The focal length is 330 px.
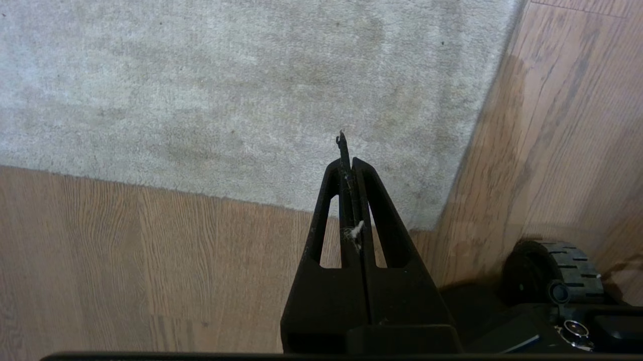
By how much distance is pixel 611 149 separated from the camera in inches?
18.75

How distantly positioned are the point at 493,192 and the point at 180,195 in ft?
1.63

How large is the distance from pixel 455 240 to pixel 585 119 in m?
0.26

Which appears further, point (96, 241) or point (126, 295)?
point (126, 295)

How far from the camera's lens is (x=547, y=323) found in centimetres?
36.7

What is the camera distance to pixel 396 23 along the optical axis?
1.347 feet

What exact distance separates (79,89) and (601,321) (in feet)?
2.38

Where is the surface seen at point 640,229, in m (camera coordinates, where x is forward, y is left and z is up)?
(0.528, -0.524, -0.073)

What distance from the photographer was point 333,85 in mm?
443

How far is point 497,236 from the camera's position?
54.3 centimetres

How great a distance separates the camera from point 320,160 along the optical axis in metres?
0.49

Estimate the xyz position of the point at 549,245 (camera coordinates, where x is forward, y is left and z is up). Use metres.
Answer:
(0.473, -0.336, -0.089)

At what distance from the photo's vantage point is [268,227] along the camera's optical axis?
21.46 inches

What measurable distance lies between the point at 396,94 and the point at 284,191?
21.8 cm

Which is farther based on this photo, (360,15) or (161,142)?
(161,142)

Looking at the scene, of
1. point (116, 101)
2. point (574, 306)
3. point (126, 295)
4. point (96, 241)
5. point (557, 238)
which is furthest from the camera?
point (126, 295)

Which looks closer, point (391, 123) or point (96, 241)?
point (391, 123)

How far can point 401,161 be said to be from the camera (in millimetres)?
477

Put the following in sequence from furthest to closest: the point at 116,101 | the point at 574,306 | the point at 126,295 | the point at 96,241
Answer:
the point at 126,295
the point at 96,241
the point at 116,101
the point at 574,306

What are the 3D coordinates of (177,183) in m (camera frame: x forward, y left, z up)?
(0.509, 0.224, 0.003)

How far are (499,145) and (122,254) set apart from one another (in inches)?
26.01

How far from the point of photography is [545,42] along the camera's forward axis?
422 millimetres

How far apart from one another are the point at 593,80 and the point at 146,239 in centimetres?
72.9
